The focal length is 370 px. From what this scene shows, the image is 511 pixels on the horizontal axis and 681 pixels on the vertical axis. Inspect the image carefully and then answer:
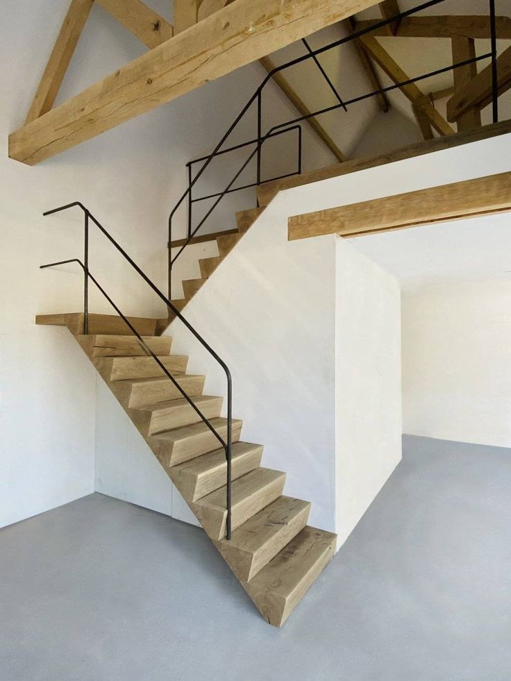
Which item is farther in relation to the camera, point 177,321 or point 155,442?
point 177,321

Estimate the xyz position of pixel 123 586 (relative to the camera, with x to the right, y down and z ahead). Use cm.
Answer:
(-77, 143, 215)

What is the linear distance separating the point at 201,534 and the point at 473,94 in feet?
13.2

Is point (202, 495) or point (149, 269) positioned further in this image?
point (149, 269)

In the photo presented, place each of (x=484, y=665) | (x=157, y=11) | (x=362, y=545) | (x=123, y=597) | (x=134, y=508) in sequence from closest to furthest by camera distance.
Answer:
1. (x=484, y=665)
2. (x=123, y=597)
3. (x=362, y=545)
4. (x=134, y=508)
5. (x=157, y=11)

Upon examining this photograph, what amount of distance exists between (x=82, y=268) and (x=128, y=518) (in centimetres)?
221

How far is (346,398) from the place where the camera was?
8.92 feet

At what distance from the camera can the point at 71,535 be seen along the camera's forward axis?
272 centimetres

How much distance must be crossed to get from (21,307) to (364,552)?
3.15 metres

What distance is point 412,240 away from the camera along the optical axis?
104 inches

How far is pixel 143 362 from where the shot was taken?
9.34 feet

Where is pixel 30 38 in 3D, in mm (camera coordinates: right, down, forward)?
(-1734, -2331, 2857)

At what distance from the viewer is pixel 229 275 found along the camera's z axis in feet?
10.1

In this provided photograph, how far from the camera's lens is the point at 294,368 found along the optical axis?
2.71 metres

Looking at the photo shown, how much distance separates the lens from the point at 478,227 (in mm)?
2375

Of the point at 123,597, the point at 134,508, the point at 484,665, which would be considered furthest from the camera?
the point at 134,508

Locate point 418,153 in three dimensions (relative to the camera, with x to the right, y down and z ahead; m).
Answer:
(0.98, -1.13, 2.23)

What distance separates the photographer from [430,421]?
5.66 metres

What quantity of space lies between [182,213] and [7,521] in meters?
3.43

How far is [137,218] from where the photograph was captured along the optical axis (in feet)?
12.6

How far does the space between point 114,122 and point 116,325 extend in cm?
161

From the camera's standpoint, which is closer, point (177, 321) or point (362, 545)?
point (362, 545)

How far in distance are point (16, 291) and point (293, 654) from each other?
300cm
